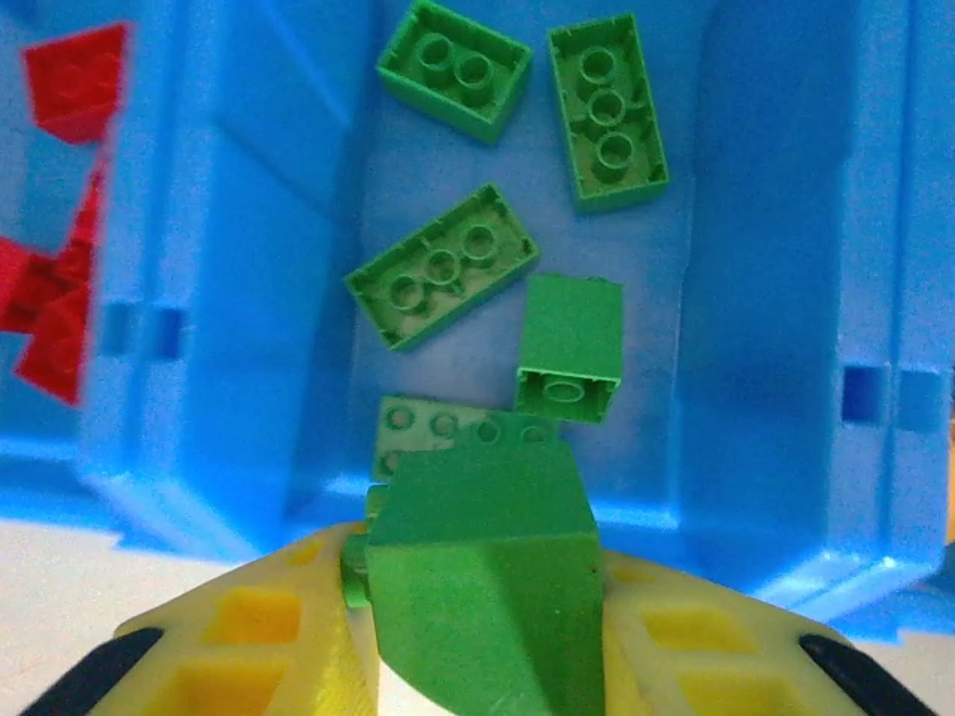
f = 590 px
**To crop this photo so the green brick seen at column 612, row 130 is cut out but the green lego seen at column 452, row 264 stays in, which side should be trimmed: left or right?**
right

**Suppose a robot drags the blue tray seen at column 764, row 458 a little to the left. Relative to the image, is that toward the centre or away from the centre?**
toward the centre

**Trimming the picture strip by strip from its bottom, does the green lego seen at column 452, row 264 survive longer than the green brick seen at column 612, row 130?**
no

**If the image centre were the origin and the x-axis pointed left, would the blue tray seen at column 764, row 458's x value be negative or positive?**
negative

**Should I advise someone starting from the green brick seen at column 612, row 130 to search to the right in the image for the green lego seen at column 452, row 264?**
no

